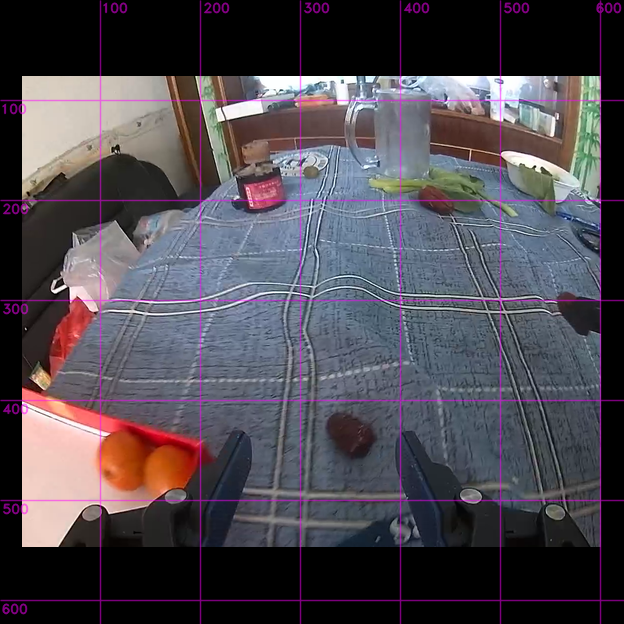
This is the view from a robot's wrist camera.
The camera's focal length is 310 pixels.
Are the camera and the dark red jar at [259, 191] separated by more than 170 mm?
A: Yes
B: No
A
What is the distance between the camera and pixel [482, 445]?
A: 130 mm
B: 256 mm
A
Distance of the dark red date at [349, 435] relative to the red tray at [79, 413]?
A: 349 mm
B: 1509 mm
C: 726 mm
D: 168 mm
D
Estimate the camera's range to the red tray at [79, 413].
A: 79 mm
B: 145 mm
B
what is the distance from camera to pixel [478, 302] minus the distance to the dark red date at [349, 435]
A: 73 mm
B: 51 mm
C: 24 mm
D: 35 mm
A
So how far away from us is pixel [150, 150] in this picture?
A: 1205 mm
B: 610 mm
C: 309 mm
A
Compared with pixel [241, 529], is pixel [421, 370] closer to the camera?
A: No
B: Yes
A
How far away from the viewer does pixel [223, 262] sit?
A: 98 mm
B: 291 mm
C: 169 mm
B
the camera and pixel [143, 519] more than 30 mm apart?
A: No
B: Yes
B
